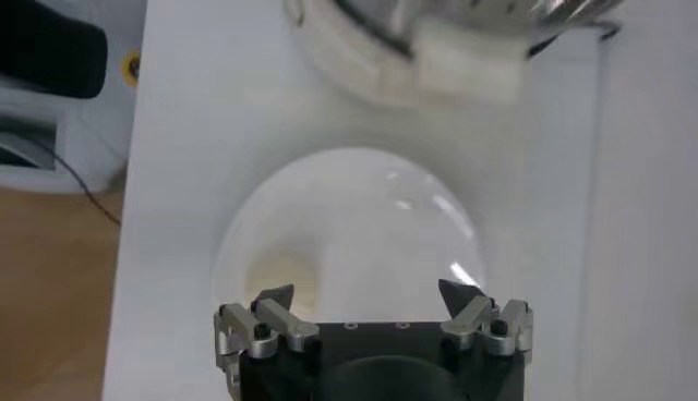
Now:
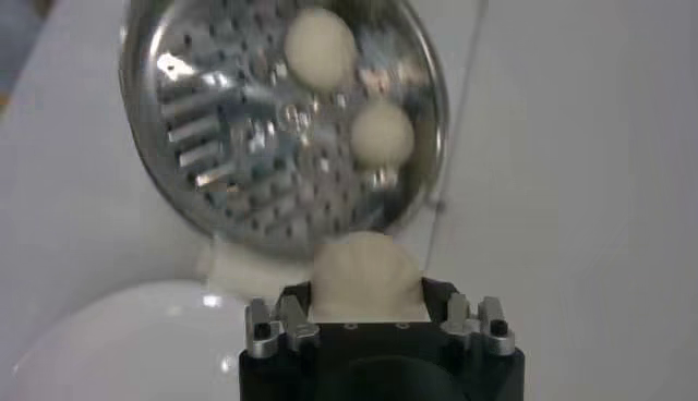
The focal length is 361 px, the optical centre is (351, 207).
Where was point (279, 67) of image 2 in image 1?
out of view
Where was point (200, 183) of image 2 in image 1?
out of view
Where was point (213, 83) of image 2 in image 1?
out of view
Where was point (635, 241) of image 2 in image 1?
out of view
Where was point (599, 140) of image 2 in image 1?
out of view
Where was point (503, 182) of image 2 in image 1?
out of view
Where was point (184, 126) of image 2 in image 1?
out of view
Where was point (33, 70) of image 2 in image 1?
out of view
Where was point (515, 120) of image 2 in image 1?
out of view
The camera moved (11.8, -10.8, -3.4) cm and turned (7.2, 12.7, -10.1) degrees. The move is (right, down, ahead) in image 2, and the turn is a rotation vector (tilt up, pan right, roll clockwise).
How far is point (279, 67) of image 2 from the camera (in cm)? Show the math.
Same point in image 1: out of view, so can't triangulate
Depth ≈ 37.6 cm
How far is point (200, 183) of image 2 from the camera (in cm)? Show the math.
Same point in image 1: out of view, so can't triangulate
Depth ≈ 33.3 cm
